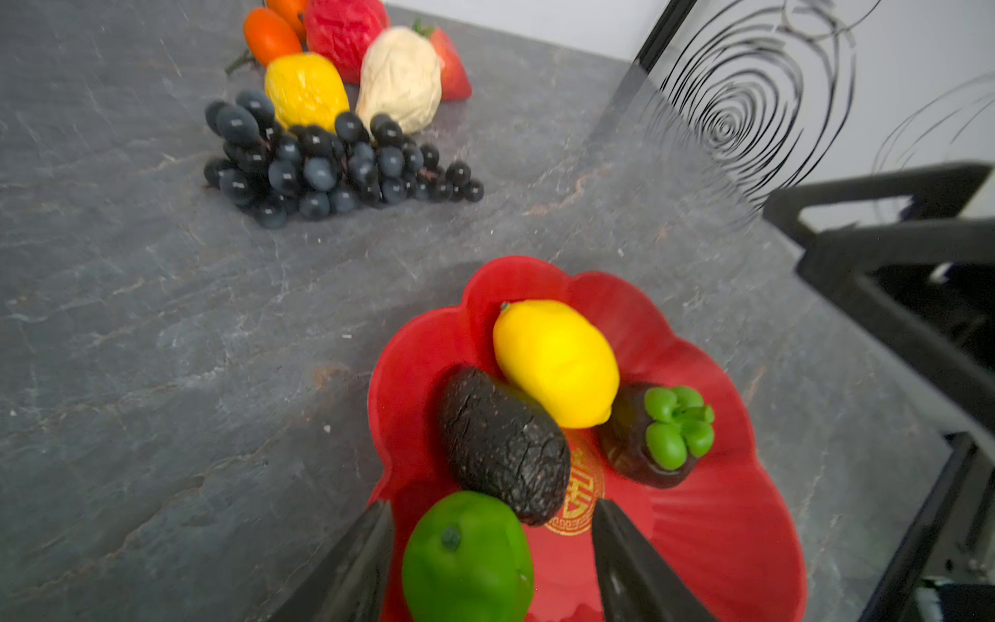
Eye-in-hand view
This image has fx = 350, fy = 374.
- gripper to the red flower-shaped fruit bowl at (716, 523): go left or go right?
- Right
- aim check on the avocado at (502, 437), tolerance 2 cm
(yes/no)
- No
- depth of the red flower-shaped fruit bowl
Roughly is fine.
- 22 cm
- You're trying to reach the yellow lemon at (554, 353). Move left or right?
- Right
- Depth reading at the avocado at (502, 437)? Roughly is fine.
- 16 cm
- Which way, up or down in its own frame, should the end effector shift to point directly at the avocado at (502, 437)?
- Down
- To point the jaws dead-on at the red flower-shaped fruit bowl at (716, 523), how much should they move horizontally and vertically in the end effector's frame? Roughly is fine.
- Right 14 cm; down 12 cm
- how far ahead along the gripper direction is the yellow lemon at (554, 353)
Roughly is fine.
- 10 cm
